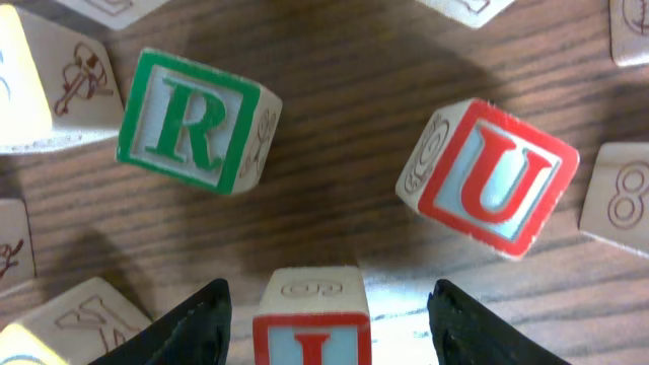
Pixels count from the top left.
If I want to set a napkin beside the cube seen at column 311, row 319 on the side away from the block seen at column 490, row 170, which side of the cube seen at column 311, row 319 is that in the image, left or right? Left
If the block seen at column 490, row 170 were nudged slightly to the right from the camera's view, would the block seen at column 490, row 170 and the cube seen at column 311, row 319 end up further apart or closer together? Further apart
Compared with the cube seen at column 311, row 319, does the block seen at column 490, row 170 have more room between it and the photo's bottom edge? Yes
